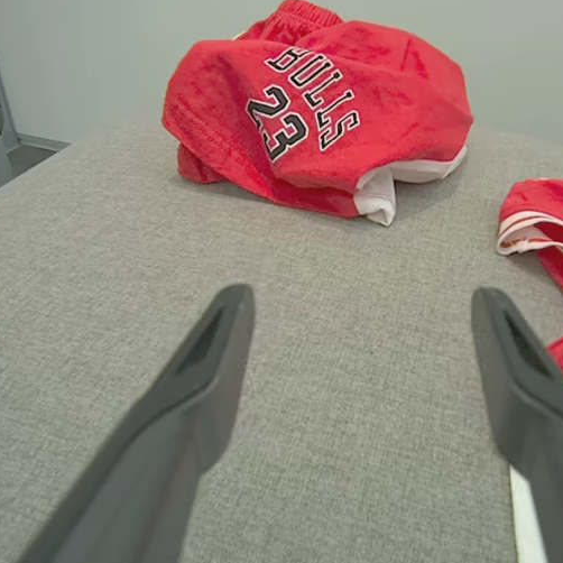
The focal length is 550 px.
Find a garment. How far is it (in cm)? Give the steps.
Location: (317, 105)
Opposite edges: (175, 71), (465, 148)
Apparent span = sqrt((465 - 175)^2 + (148 - 71)^2) = 300 px
Actual span ≈ 17.0 cm
Distance from the camera = focal length * actual span / apparent span = 550 * 17.0 / 300 = 31.2 cm
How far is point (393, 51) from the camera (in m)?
0.34
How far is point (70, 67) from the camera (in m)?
0.88
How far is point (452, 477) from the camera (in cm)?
19.6
